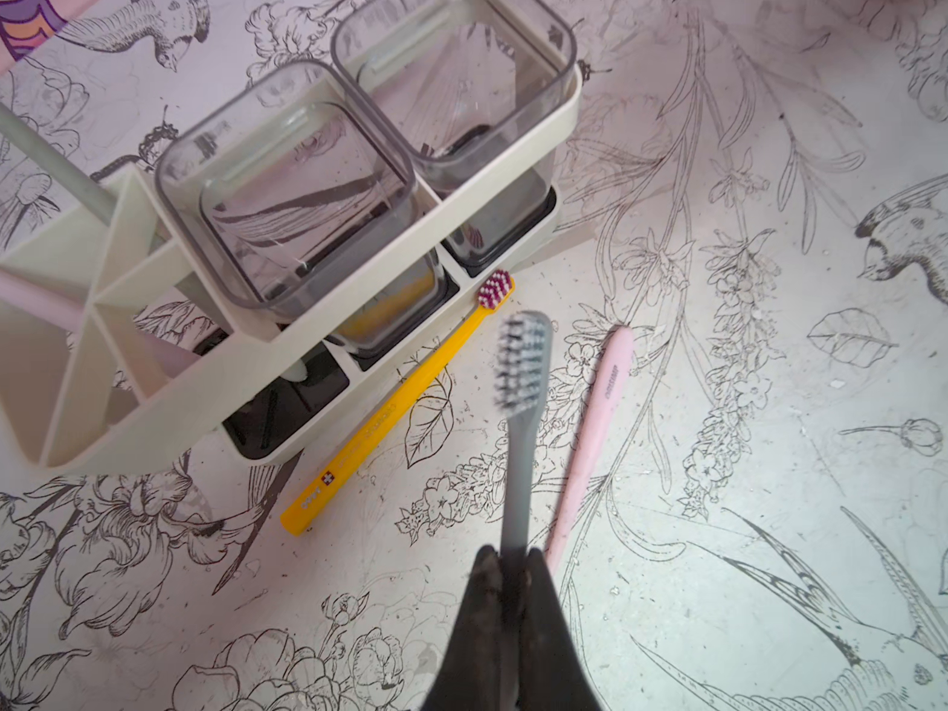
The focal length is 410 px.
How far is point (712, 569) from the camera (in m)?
0.214
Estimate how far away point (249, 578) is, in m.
0.218
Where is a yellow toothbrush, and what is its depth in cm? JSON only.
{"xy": [391, 414], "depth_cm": 23.2}
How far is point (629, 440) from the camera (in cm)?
22.9
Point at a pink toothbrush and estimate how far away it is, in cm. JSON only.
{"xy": [591, 438], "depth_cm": 22.5}
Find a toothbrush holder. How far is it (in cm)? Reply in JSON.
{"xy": [341, 313], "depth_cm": 15.4}
